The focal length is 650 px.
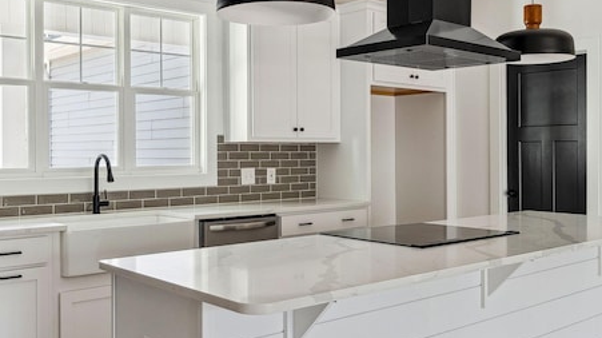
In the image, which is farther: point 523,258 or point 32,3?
point 32,3

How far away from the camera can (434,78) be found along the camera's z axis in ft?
17.4

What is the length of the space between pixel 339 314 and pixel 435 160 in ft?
11.1

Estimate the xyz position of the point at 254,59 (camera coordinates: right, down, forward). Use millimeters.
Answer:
(-327, -768, 4549)

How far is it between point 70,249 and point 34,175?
759mm

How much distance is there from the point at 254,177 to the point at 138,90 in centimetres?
111

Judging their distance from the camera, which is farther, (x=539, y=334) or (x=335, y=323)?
(x=539, y=334)

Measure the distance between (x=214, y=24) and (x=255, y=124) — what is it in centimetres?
81

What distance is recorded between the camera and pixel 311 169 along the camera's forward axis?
5383mm

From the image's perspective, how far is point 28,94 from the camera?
13.1 ft

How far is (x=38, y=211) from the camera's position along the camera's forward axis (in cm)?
392

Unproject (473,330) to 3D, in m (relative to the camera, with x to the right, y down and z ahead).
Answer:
(0.75, 0.70, 2.82)

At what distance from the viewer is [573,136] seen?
498 cm

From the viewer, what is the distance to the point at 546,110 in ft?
16.8

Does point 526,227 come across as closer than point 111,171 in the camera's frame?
Yes

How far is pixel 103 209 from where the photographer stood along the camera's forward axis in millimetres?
4171

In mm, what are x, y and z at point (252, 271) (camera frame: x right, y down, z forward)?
(-154, 329, 2093)

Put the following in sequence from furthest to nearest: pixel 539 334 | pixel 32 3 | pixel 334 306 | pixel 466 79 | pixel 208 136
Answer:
pixel 466 79, pixel 208 136, pixel 32 3, pixel 539 334, pixel 334 306

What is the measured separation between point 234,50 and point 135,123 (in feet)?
2.86

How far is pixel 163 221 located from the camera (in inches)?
166

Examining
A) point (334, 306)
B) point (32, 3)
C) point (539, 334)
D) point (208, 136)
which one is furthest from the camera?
point (208, 136)

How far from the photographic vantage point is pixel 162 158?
457cm

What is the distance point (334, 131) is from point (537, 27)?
215 centimetres
